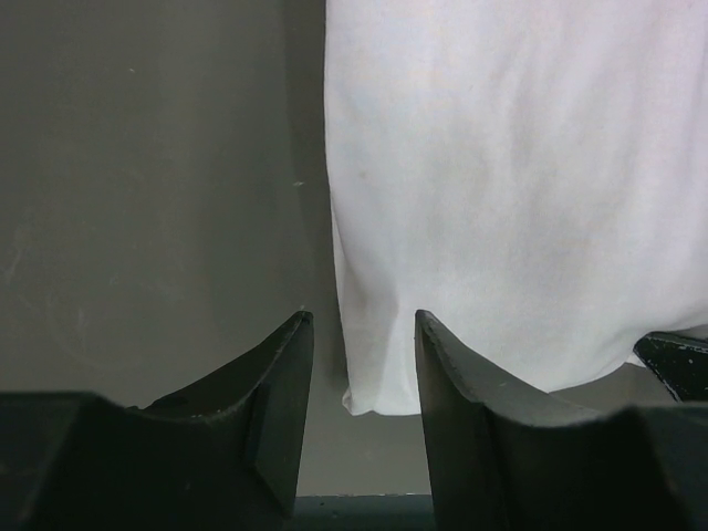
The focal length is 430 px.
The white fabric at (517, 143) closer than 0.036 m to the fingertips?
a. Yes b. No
b
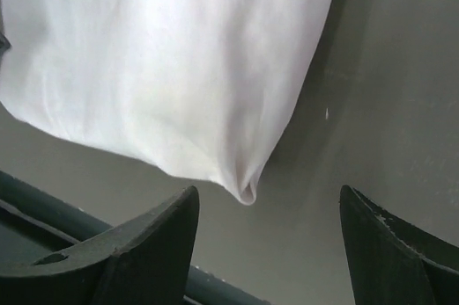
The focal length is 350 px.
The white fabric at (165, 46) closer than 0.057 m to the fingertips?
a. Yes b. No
b
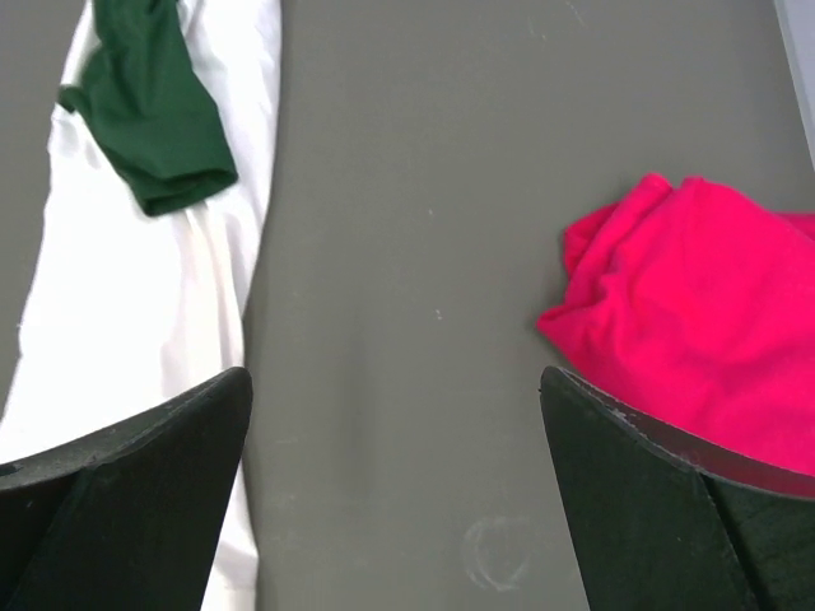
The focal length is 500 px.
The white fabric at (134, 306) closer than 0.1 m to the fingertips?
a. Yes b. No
b
